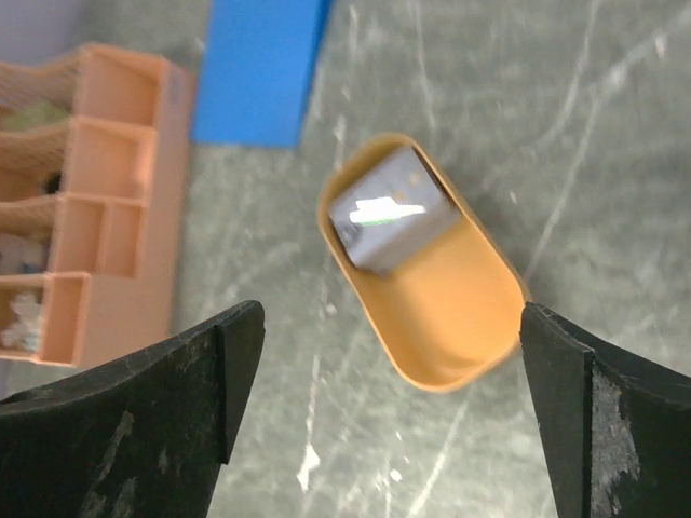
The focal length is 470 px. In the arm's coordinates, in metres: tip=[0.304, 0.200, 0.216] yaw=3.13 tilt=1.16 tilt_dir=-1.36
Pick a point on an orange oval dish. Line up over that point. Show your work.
Orange oval dish: pixel (443, 307)
Spot straight below the gripper: (533, 344)
Error right in the picture ≈ -0.064 m
Error up in the picture ≈ 0.029 m
Picture right, in the arm's axes = (cos(yaw), sin(yaw)) = (cos(3.13), sin(3.13)) = (-1.000, 0.012)
Picture up, in the arm's axes = (-sin(yaw), cos(yaw)) = (-0.012, -1.000)
Move = error right × picture right + error up × picture up = -0.064 × (-1.000, 0.012) + 0.029 × (-0.012, -1.000) = (0.064, -0.030) m
Target = tip + move = (0.304, 0.200) + (0.064, -0.030) = (0.368, 0.170) m
Length of the move = √(0.064² + (-0.030)²) = 0.071 m
Lined up before moving (within 0.02 m)? 0.071 ≥ 0.02, so no
